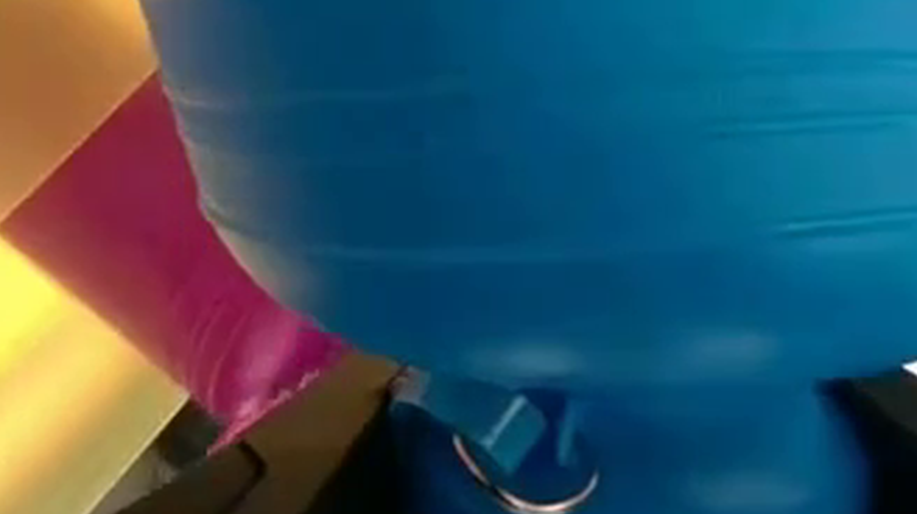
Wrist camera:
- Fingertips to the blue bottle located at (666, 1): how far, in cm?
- approx. 6.0 cm
